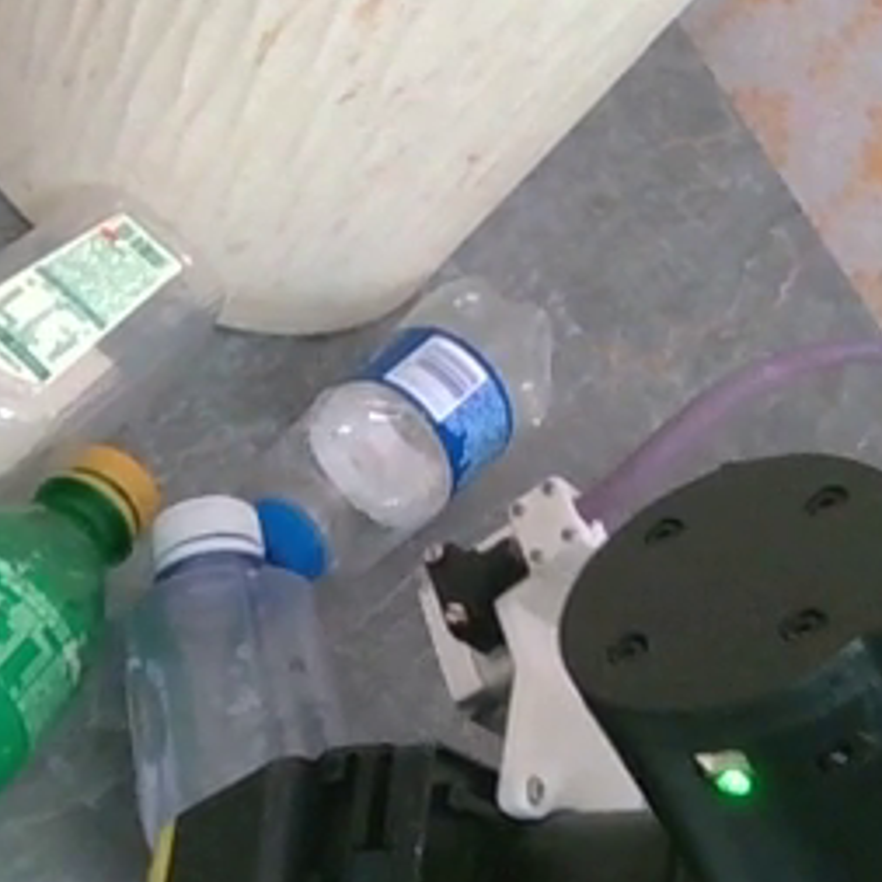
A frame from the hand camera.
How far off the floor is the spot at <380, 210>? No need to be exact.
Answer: 8 cm
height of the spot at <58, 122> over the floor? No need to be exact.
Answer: 5 cm
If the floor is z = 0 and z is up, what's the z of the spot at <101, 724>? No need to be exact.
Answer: 0 cm
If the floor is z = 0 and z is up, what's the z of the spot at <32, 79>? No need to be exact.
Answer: 6 cm
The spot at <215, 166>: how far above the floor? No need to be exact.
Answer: 8 cm
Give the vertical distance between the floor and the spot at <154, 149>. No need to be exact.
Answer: 7 cm
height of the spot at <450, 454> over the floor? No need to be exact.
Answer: 5 cm
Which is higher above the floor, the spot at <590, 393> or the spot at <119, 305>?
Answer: the spot at <119, 305>
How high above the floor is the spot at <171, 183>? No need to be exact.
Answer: 6 cm
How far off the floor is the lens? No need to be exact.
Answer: 36 cm
